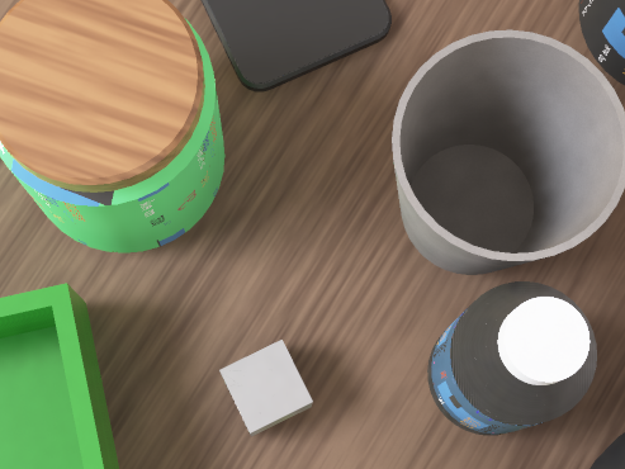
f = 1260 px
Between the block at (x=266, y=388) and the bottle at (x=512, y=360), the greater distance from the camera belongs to the block.
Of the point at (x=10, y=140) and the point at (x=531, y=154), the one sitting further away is the point at (x=531, y=154).
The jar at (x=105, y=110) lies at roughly 45.9 centimeters from the camera.
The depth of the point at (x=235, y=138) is 58.0 centimeters.
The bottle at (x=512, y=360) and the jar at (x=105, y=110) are 17.2 centimeters apart.
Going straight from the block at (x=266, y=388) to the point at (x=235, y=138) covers 12.2 centimeters.
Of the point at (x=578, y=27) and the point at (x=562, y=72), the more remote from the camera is the point at (x=578, y=27).
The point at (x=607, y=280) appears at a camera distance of 57.1 centimeters.
